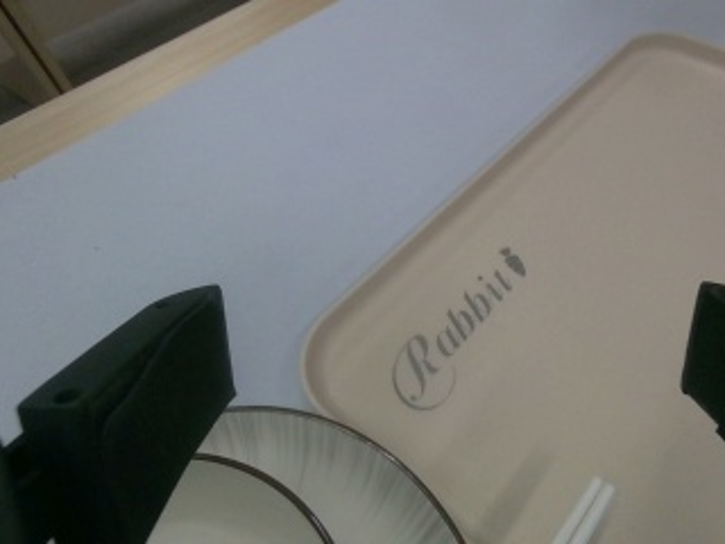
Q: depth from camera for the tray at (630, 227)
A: That's 26.3 cm.
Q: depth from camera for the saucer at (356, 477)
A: That's 18.7 cm.
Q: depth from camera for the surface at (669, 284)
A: That's 24.0 cm.
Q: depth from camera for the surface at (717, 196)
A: That's 27.1 cm.
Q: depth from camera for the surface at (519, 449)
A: That's 20.2 cm.
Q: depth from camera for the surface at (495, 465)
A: That's 20.0 cm.
